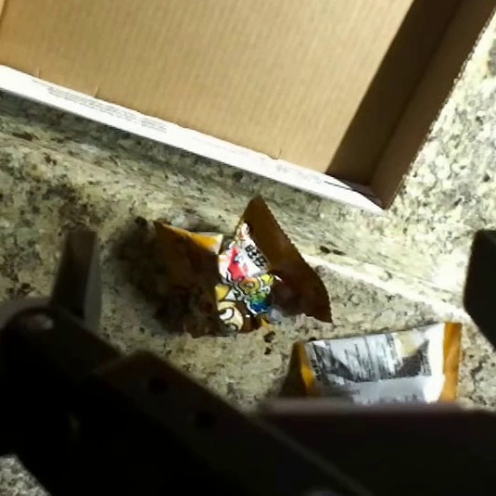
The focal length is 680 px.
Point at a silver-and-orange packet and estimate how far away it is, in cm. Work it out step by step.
Position in the image: (379, 361)
Edge pixels: (290, 366), (460, 362)
Size in the image = √((460 - 290)² + (366 - 362)²) = 170 px
Actual size ≈ 11.6 cm
Distance from the camera = focal length · actual size / size in the image = 680 · 11.6 / 170 = 46.4 cm
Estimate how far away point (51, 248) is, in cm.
42.7
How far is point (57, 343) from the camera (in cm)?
11.0
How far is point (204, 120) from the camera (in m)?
0.518
